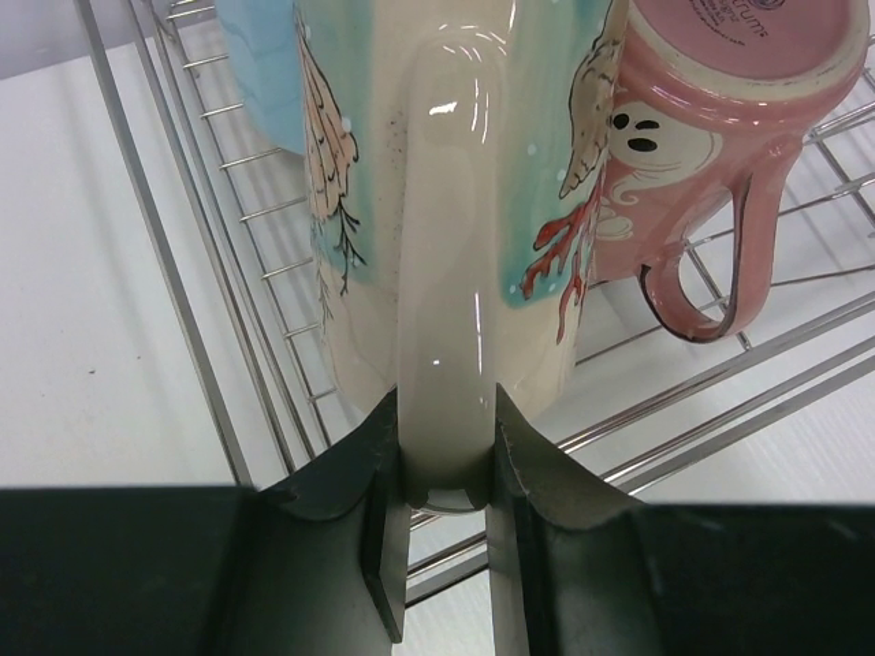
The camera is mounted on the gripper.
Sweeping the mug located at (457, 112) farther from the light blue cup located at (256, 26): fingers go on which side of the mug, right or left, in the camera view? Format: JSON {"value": "left"}
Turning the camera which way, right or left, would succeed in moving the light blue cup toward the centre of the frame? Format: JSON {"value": "left"}
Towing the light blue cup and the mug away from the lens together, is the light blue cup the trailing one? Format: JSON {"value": "no"}
